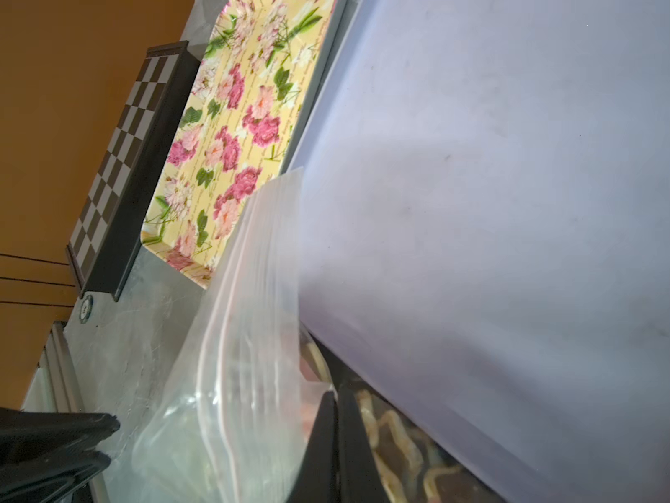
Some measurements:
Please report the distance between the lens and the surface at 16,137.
Approx. 0.426 m.
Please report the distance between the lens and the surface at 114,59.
Approx. 0.476 m.
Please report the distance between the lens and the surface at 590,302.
Approx. 0.107 m.
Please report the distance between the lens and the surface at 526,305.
Approx. 0.119 m.
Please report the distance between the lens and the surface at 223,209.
Approx. 0.269 m.
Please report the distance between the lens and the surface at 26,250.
Approx. 0.472 m.
